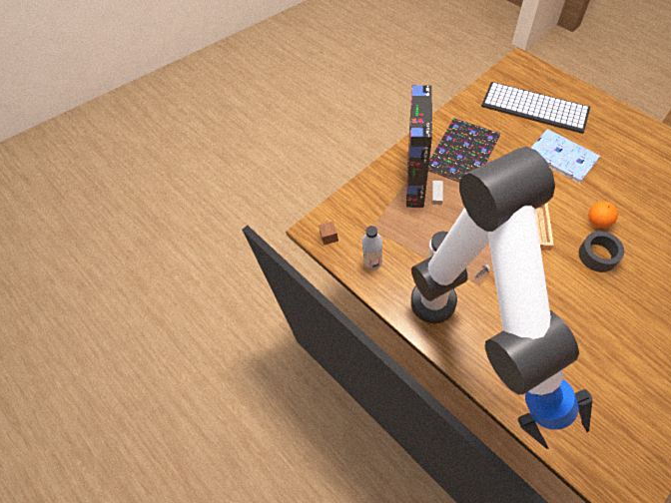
### What's the range from the camera to the box at 419,145 in metres? Tell me briefly.
Estimated at 1.17 meters.

### Estimate the camera's range to the bottle at 372,249. I need it in metres. Tell me briefly.
Close to 1.21 meters.

### what depth is the spot at 413,323 at
I need it in metres. Answer in a sentence.
It's 1.21 meters away.

### Tell me how far into the scene the keyboard at 536,107 sits, measured from the camera. I need it in metres. Tell me briefly.
Somewhere near 1.55 meters.

### What's the as-the-crow-flies distance from the bottle at 372,249 to the spot at 421,424 in metres? Answer in a sentence.
It's about 0.48 meters.

### Say the depth of the book at 462,150. I need it in metres. Tell me briefly.
1.49 meters.

### The spot at 421,424 further away than the spot at 497,214? Reply YES or NO.
YES

### How far does the box at 419,145 sit from the spot at 630,335 in metres? Answer in a sentence.
That's roughly 0.74 meters.

